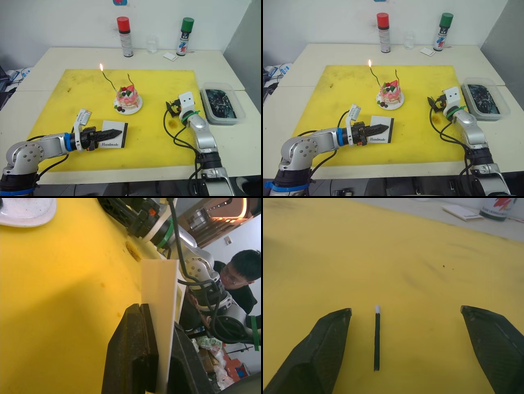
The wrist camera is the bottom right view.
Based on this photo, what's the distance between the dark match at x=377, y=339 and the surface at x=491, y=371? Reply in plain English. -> Close to 2.4 inches.
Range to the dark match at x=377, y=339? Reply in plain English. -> 3.9 inches or so.
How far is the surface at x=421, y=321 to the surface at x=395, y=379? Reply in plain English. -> Just about 1.6 inches.
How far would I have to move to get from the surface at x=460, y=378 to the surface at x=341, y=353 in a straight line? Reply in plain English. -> ~2.5 inches
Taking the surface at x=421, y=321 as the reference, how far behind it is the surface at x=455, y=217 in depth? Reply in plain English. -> By about 8.7 inches.
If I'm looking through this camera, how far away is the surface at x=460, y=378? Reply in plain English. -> Roughly 3.2 inches.
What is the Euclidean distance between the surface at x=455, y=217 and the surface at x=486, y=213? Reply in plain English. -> Approximately 3.1 inches.
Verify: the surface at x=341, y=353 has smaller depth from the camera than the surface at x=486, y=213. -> Yes
